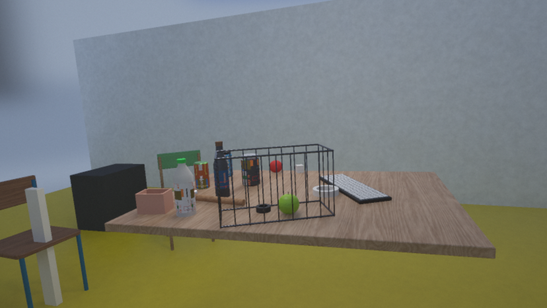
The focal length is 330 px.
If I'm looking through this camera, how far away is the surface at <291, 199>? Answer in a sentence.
Its depth is about 1.11 m.
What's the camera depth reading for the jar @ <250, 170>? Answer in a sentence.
The depth is 1.53 m.
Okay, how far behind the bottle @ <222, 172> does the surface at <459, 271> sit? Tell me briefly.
by 1.06 m
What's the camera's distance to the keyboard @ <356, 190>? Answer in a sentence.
The keyboard @ <356, 190> sits about 1.33 m away.
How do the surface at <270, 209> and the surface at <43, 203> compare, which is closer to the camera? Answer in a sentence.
It looks like the surface at <270, 209> is nearer.
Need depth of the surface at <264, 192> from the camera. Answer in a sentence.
It's about 1.43 m away.
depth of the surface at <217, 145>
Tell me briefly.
1.36 m or so.
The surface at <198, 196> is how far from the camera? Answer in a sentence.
The depth is 1.34 m.
